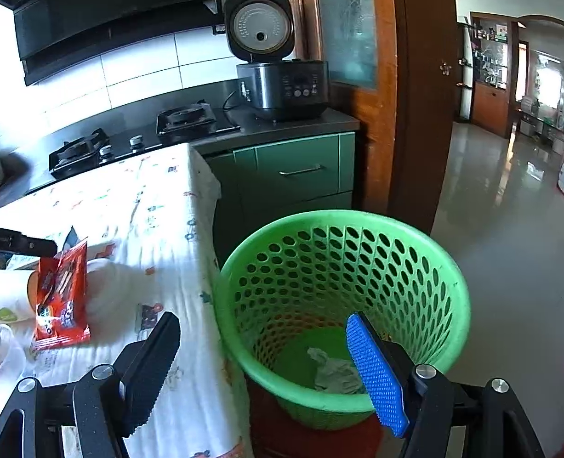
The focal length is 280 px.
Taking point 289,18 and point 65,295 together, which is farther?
point 289,18

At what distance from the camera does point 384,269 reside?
1.255 feet

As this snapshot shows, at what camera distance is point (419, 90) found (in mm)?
676

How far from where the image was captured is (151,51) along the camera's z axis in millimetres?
909

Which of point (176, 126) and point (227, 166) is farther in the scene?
point (176, 126)

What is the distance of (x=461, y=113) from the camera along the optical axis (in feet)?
12.47

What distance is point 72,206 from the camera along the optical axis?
1.457 ft

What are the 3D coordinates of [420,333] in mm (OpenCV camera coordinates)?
(182, 132, 318)

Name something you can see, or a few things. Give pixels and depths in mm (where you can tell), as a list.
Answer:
- stove (133, 138)
- green basket (437, 266): 300 mm
- paper cup (5, 294)
- wrapper (62, 294): 205 mm

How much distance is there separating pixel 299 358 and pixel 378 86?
29.08 inches

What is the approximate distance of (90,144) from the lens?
0.77 m

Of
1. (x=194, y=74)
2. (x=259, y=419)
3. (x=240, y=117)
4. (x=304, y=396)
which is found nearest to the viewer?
(x=304, y=396)

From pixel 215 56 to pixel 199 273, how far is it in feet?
3.58

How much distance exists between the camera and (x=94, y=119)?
0.96 meters

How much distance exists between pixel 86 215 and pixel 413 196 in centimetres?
92.4

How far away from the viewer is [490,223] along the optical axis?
1.62 meters

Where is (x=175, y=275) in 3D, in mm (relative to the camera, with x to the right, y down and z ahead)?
(-109, 48, 273)

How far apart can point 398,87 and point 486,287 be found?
114.4 cm
